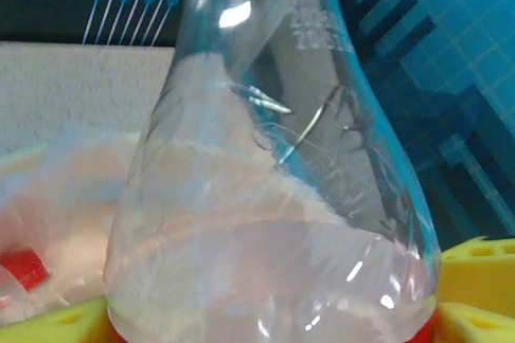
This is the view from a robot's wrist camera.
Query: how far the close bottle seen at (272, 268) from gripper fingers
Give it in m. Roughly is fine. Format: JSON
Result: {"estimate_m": 0.03}
